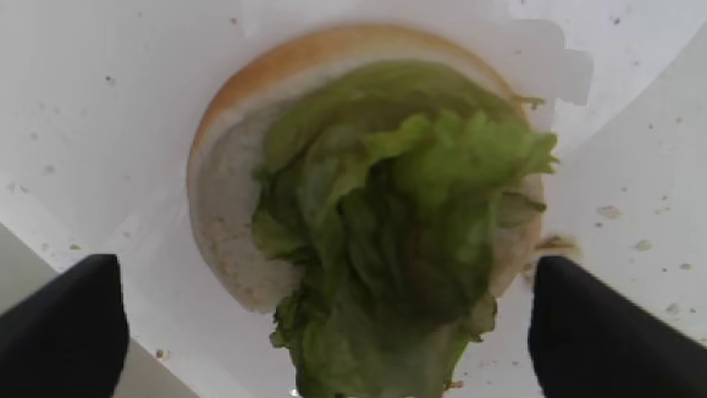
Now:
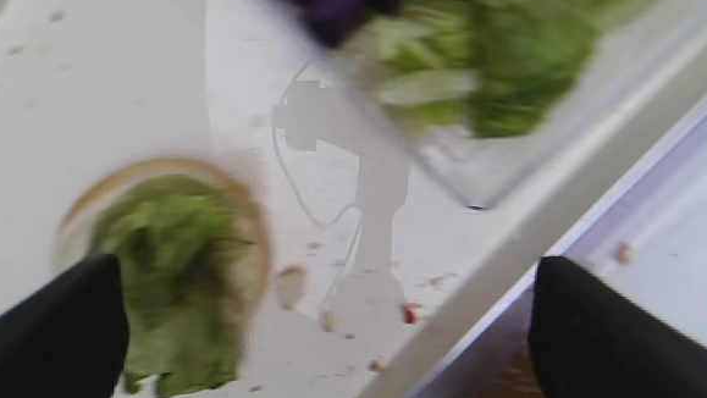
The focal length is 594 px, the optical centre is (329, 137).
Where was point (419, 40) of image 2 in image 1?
out of view
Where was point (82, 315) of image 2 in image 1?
on the gripper
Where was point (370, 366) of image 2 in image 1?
hidden
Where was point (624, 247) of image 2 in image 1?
out of view
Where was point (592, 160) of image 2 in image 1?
out of view
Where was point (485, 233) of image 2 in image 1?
out of view
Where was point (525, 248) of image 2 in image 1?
out of view
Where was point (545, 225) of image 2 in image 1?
out of view
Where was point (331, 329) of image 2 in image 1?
hidden
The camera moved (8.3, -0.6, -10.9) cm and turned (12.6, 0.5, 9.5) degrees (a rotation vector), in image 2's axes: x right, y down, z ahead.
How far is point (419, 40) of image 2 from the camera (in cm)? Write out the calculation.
Match in image 1: out of view, so can't triangulate
Depth by eye ~ 22.5 cm
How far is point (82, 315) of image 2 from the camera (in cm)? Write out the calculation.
Match in image 1: it moves with the camera, so can't triangulate
Depth by eye ~ 10.0 cm
